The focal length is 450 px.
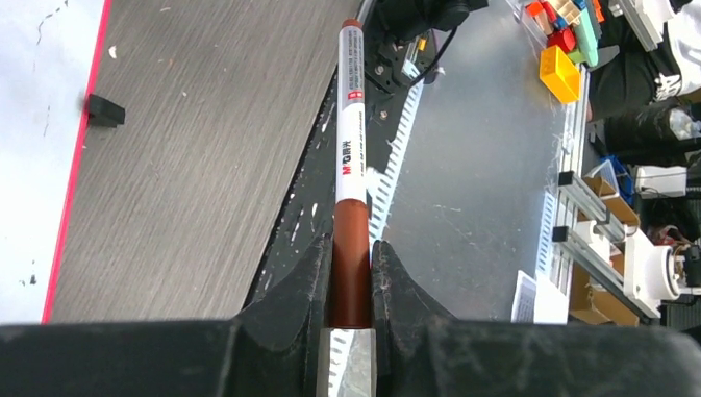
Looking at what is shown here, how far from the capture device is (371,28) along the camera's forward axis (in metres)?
0.55

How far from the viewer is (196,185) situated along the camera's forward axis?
1.296 feet

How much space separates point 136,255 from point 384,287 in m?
0.31

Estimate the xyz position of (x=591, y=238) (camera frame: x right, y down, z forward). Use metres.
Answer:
(0.467, 0.077, 0.863)

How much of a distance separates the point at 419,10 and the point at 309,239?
0.29m

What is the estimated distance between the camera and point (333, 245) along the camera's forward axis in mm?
135

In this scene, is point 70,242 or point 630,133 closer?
point 70,242

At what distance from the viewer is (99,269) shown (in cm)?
33.9

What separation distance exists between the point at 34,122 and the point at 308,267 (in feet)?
0.83

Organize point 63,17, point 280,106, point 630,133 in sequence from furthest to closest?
point 630,133
point 280,106
point 63,17

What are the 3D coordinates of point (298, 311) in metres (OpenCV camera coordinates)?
(-0.010, 0.022, 0.087)

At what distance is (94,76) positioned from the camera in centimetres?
32.4

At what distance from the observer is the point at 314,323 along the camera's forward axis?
0.275 ft

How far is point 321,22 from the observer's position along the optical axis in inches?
20.23

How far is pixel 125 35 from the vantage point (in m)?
0.37

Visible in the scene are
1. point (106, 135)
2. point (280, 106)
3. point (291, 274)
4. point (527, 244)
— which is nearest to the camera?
point (291, 274)

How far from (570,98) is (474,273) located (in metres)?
0.46

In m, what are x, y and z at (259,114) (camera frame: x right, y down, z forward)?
(-0.089, -0.083, 0.445)

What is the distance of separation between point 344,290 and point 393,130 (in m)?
0.46

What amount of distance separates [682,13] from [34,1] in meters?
1.63

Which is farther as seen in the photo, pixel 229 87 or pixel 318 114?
pixel 318 114

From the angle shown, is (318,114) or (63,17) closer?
(63,17)

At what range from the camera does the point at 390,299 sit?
3.65 inches
